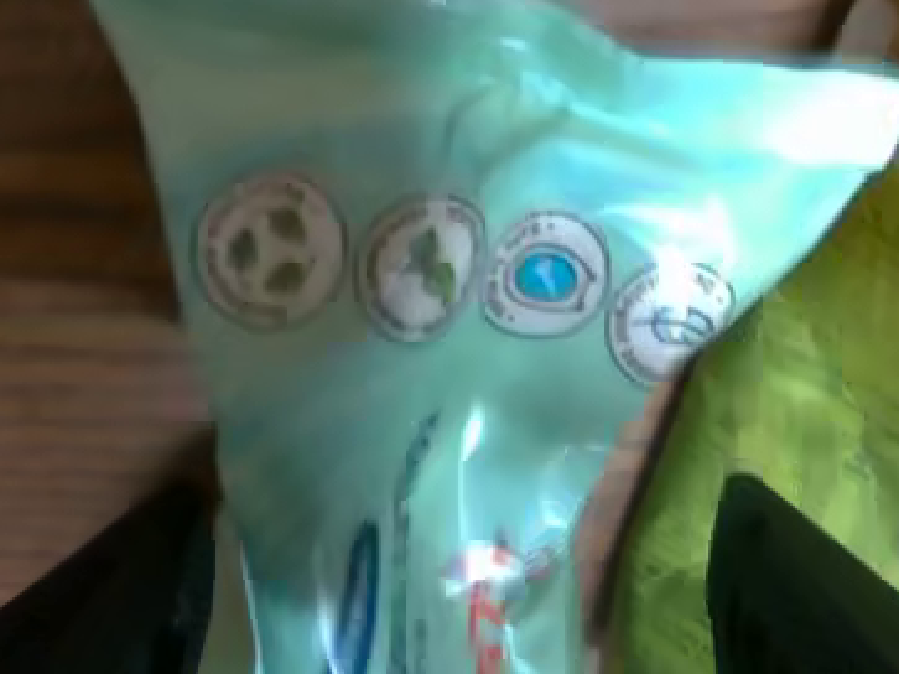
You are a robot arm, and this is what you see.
lateral offset of the pale green glossy plastic packet located at (491, 204) from the gripper fingers? Use centimetres.
Answer: 0.5cm to the right
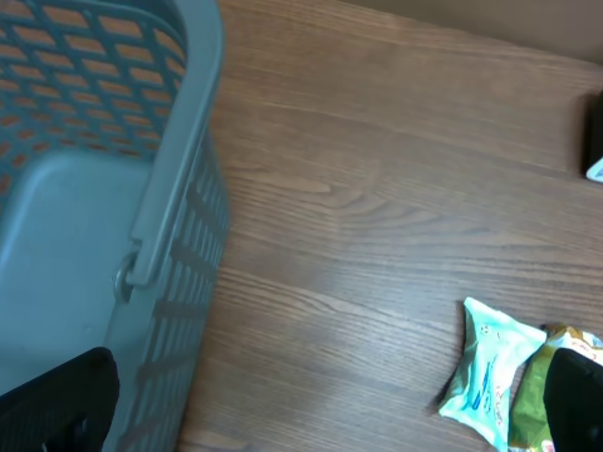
lateral offset of the snack pack located at (503, 340) from the gripper fingers? Use centimetres.
Answer: 17.9cm to the right
